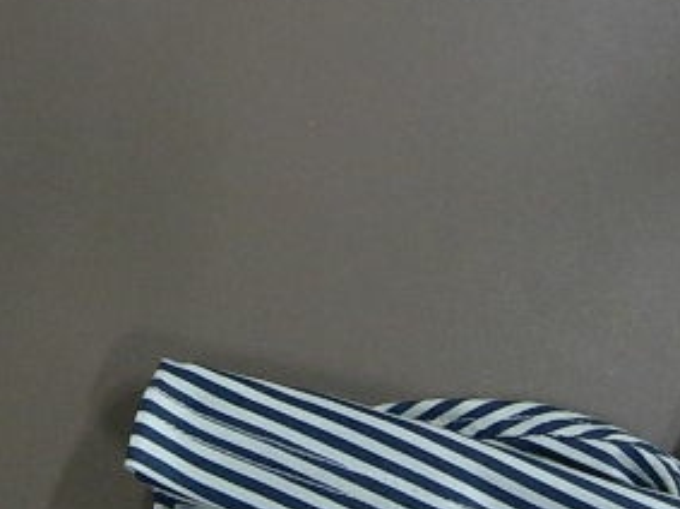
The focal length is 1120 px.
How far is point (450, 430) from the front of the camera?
12.19 inches

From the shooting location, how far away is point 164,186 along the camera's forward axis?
31.9 centimetres

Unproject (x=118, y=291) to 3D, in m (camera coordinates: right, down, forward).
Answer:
(-0.060, 0.010, 0.308)

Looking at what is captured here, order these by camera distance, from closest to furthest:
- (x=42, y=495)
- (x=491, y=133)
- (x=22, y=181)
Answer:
(x=42, y=495), (x=22, y=181), (x=491, y=133)

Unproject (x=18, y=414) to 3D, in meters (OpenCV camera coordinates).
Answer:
(-0.083, 0.041, 0.292)

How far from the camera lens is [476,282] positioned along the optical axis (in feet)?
1.108

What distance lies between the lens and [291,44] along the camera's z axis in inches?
13.50

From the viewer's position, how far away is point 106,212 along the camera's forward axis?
1.025 feet

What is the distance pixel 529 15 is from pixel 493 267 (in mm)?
91

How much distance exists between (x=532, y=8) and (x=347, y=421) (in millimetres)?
158

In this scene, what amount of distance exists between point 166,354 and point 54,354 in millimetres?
30

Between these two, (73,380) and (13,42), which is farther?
(13,42)

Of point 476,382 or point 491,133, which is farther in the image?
point 491,133

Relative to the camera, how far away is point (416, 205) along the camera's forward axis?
340 mm

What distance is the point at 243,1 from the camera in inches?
13.50

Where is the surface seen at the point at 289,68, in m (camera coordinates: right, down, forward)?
(-0.016, -0.057, 0.341)

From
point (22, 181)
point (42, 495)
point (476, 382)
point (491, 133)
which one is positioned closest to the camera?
point (42, 495)

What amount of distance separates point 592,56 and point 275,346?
5.91 inches

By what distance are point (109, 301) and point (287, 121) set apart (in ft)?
0.251

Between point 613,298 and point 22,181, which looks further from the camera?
point 613,298

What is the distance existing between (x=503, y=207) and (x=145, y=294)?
114 millimetres

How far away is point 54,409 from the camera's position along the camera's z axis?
295 millimetres

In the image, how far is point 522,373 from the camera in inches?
13.15
